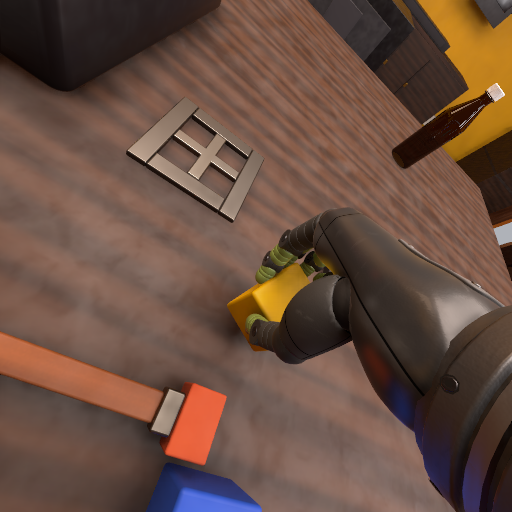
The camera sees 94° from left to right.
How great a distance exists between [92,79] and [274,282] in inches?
11.70

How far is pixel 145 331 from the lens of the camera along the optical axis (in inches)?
7.98

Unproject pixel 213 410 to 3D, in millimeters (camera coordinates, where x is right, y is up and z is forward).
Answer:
(-32, -115, 178)

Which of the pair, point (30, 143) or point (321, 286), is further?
point (30, 143)

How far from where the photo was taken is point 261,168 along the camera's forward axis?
1.169ft

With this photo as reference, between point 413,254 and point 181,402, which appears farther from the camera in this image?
point 181,402

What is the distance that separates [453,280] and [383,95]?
101.8 centimetres

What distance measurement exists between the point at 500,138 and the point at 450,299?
4.573 meters

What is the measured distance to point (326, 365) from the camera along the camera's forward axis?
0.287 meters

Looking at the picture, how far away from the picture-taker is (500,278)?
2.483 ft

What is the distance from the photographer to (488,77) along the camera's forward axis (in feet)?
9.165

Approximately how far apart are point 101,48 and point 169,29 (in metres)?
0.152

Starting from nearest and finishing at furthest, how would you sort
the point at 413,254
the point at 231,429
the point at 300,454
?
the point at 413,254 → the point at 231,429 → the point at 300,454

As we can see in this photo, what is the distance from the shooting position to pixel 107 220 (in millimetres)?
219

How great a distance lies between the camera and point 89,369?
0.160 metres

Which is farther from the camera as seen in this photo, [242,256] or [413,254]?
[242,256]

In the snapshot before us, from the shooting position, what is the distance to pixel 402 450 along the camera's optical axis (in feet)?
0.981

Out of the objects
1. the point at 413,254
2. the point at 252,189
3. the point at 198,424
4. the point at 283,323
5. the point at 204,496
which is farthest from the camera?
the point at 252,189

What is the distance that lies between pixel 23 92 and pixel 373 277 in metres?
0.334

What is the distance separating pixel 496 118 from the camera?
306.4 centimetres

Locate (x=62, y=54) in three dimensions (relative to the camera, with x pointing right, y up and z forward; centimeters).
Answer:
(-17.1, 17.8, 21.1)

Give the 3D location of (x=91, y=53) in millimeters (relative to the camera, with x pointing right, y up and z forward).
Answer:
(-164, 202, 237)

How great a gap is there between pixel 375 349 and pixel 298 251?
0.105m
